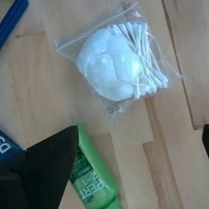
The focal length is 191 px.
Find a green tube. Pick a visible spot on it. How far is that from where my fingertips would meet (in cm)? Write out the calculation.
Where the fingertips would meet: pixel (145, 136), depth ≈ 10.9 cm
Green tube: pixel (90, 173), depth ≈ 17.3 cm
Forward = object depth - fingertip depth = 17.3 - 10.9 = 6.4 cm
Right of the fingertips ≈ -4.5 cm
Down from the fingertips ≈ 4.6 cm
Distance = √(forward² + right² + down²) = √(6.4² + (-4.5)² + 4.6²) = 9.1 cm
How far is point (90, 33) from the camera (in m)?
0.204
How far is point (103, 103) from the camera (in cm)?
20.2
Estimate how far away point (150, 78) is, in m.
0.184
